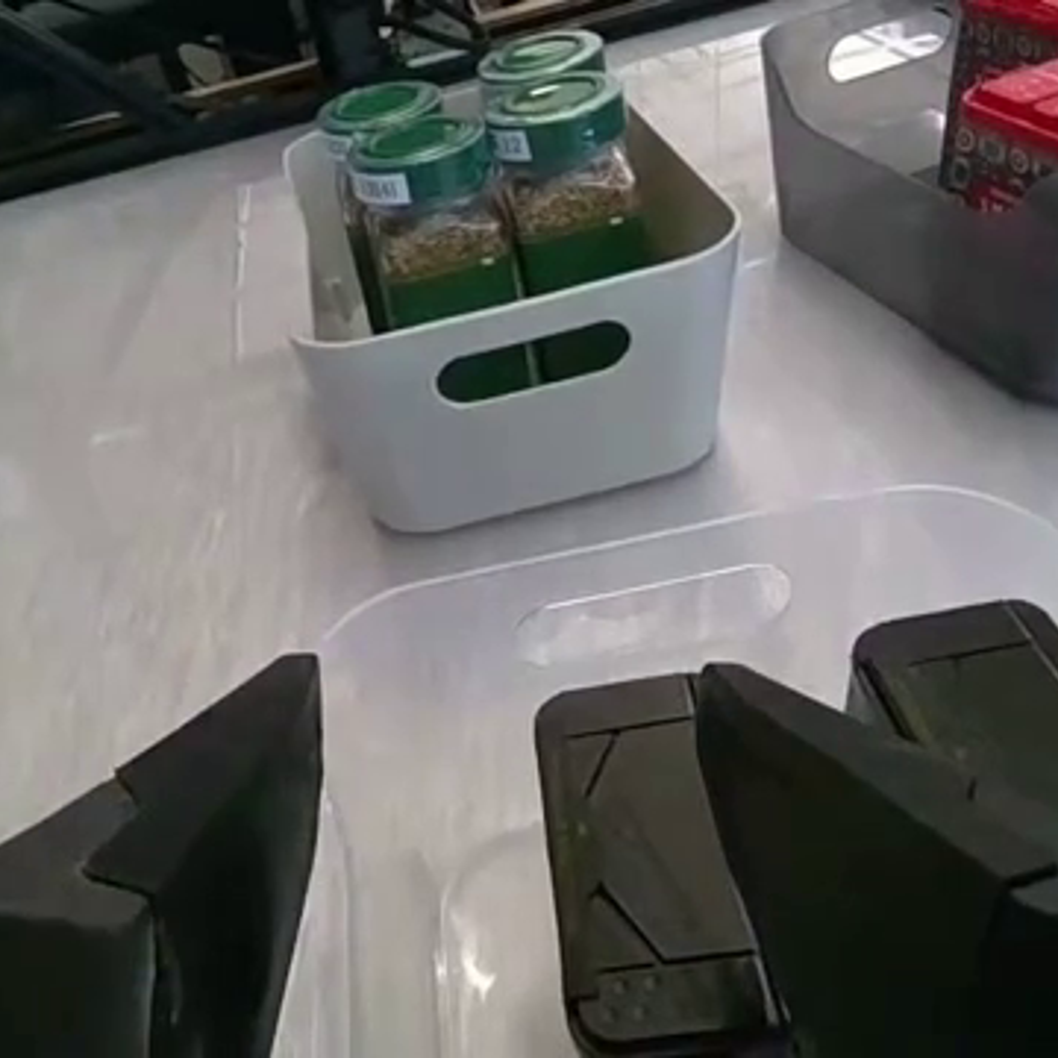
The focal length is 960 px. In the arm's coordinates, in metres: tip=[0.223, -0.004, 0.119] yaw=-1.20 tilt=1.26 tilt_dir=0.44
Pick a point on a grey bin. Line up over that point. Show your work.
Grey bin: pixel (944, 265)
Going straight down, the gripper lands at: (559, 914)
Gap right in the picture ≈ 0.157 m
Gap up in the picture ≈ 0.239 m
Picture right, in the arm's axes = (cos(yaw), sin(yaw)) = (cos(-1.20), sin(-1.20)) = (0.362, -0.932)
Picture up, in the arm's axes = (-sin(yaw), cos(yaw)) = (0.932, 0.362)
Move = gap right * picture right + gap up * picture up = 0.157 * (0.362, -0.932) + 0.239 * (0.932, 0.362) = (0.280, -0.060) m
Goal = tip + move = (0.223, -0.004) + (0.280, -0.060) = (0.503, -0.064) m
Length of the move = sqrt(0.280^2 + (-0.060)^2) = 0.286 m
Lined up before the move (within 0.02 m)? 0.286 >= 0.02, so no
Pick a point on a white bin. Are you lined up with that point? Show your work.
White bin: pixel (386, 442)
Going straight down, the gripper lands at: (559, 914)
Gap right in the picture ≈ -0.038 m
Gap up in the picture ≈ 0.179 m
Picture right, in the arm's axes = (cos(yaw), sin(yaw)) = (cos(-1.20), sin(-1.20)) = (0.362, -0.932)
Picture up, in the arm's axes = (-sin(yaw), cos(yaw)) = (0.932, 0.362)
Move = gap right * picture right + gap up * picture up = -0.038 * (0.362, -0.932) + 0.179 * (0.932, 0.362) = (0.153, 0.100) m
Goal = tip + move = (0.223, -0.004) + (0.153, 0.100) = (0.376, 0.096) m
Length of the move = sqrt(0.153^2 + 0.100^2) = 0.183 m
Lined up (within 0.02 m)? 0.183 >= 0.02, so no
